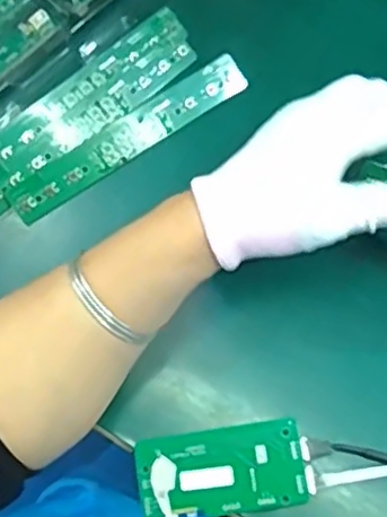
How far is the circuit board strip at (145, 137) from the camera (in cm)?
48.7
